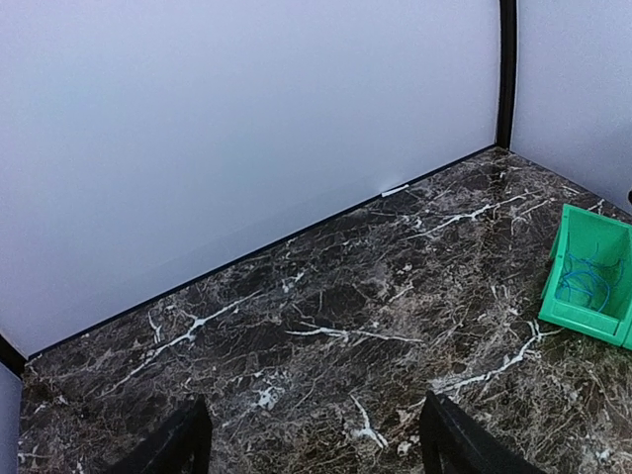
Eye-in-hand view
range offset the surface at (114,375) behind the surface at (193,441) ... 32.0 cm
viewer distance to the surface at (256,399) ... 35.2 cm
the surface at (35,207) depth value ... 36.4 cm
the surface at (314,143) camera range ... 54.0 cm
depth to the surface at (337,449) ... 29.3 cm
